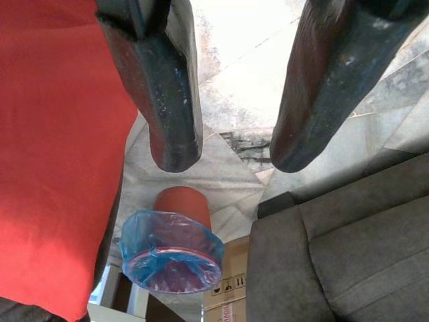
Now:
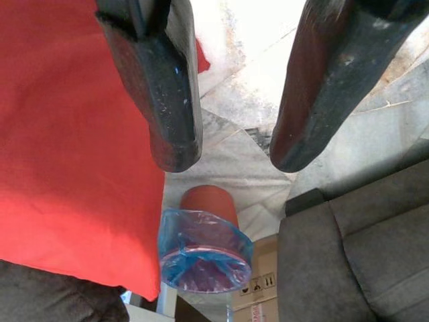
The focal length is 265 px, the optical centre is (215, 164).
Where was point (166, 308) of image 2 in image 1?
[137, 308]
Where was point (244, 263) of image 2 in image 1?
[214, 264]
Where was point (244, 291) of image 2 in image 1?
[216, 291]
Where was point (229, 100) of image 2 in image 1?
[204, 104]
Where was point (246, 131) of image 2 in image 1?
[220, 135]
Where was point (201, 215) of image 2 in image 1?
[173, 216]
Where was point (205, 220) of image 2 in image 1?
[177, 222]
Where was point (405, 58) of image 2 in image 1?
hidden
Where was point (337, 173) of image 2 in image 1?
[307, 178]
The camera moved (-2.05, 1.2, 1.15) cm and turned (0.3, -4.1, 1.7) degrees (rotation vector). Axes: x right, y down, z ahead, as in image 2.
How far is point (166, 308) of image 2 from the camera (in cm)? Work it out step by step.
Same point in image 1: (137, 308)
Lens distortion: small
Corrected for the turn = (137, 308) rotated by (-0.3, 4.1, -1.7) degrees = (161, 309)
Parallax in x = 161 - 166 = -5 px, too small to triangulate
Depth ≈ 92.6 cm
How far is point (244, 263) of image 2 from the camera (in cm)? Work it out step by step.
Same point in image 1: (214, 264)
Lens distortion: small
Corrected for the turn = (214, 264) rotated by (-0.3, 4.1, -1.7) degrees = (236, 266)
Parallax in x = 236 - 244 = -8 px, too small to triangulate
Depth ≈ 72.5 cm
